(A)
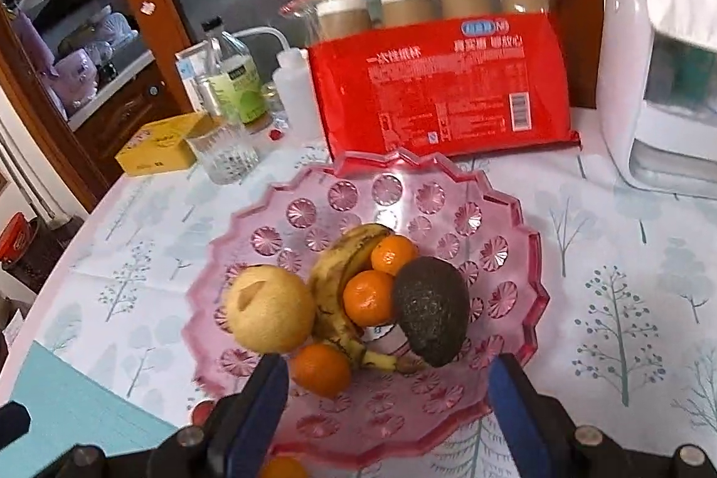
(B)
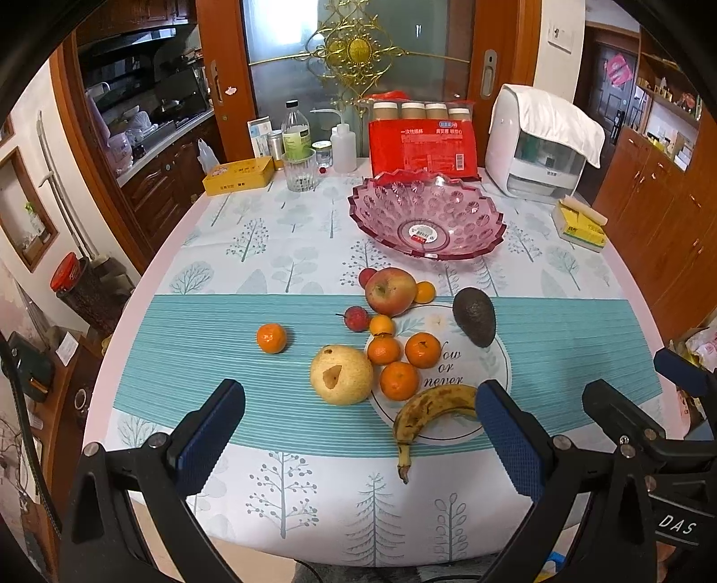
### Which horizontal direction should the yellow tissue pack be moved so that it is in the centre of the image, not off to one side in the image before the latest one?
Right.

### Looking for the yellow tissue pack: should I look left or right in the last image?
Right.

